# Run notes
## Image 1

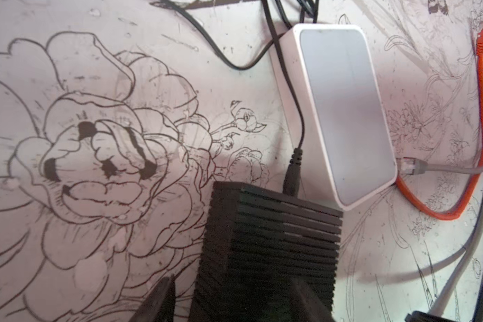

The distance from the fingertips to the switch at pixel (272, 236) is 1 inch.
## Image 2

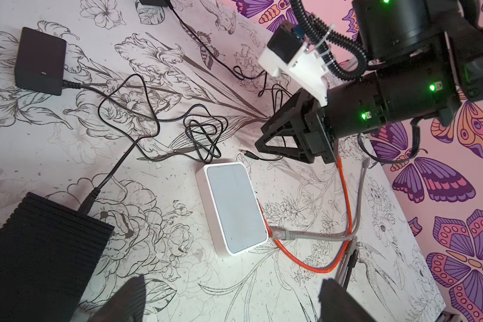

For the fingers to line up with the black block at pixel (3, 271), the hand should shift 6 inches to the left.
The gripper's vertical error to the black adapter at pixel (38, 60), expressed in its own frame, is 3 inches up.
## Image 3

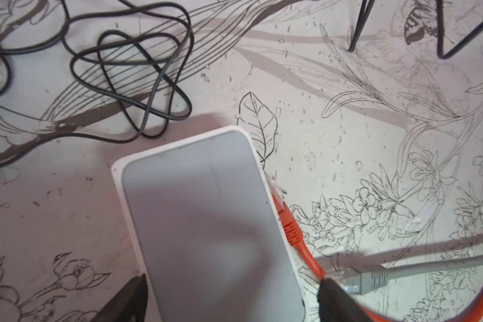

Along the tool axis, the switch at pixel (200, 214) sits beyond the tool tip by 1 inch.
